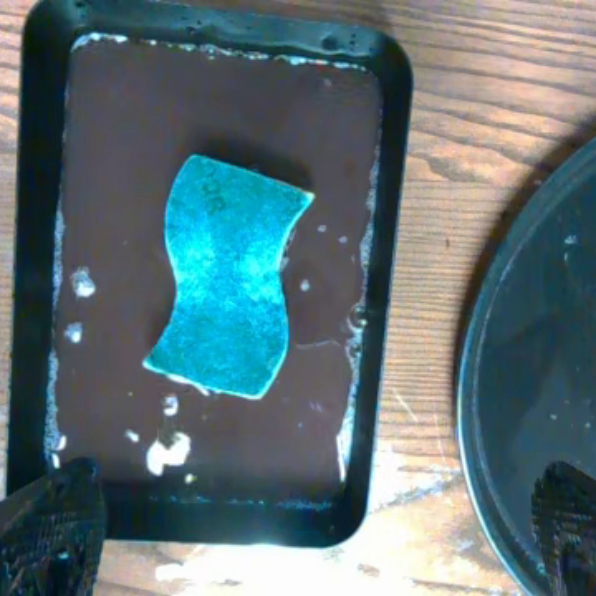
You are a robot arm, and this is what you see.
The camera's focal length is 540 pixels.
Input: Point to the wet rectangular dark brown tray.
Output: <52, 199>
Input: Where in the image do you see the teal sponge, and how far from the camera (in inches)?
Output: <227, 272>, 11.2 inches
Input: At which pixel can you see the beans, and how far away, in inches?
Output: I can't spot any beans.
